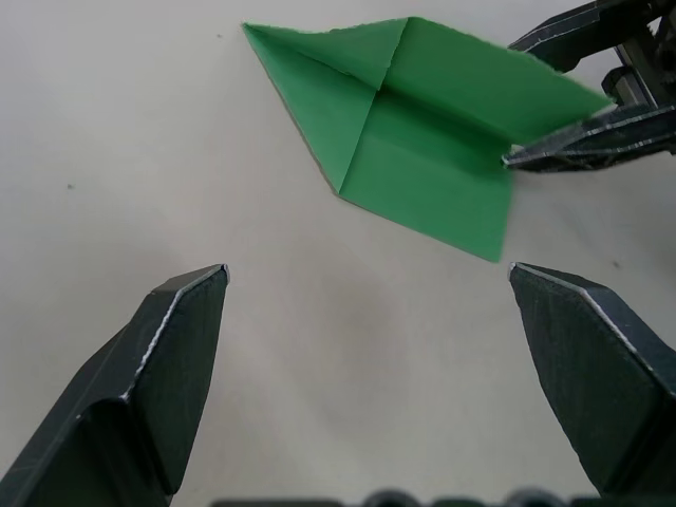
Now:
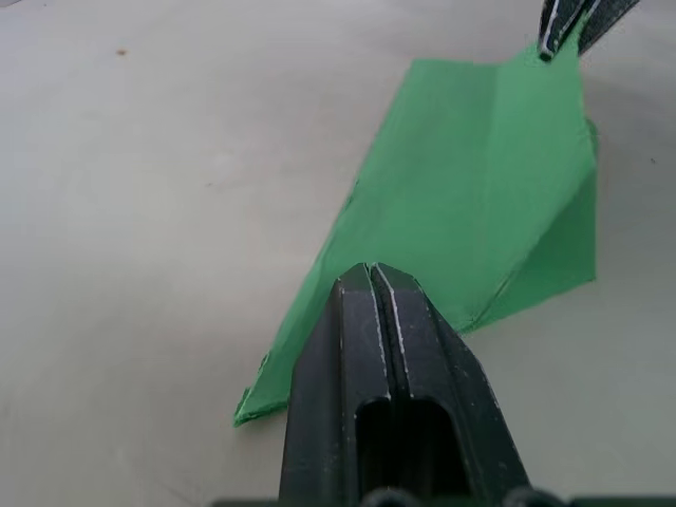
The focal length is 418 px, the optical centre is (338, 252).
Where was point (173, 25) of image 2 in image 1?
out of view
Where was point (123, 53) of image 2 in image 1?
out of view
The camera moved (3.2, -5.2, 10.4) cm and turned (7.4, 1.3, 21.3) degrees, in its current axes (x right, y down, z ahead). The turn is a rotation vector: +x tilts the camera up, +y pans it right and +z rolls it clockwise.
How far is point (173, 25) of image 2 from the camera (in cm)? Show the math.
Match in image 1: out of view, so can't triangulate
Depth: about 20.0 cm
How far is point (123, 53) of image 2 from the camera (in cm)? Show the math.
Match in image 1: out of view, so can't triangulate
Depth: about 18.4 cm
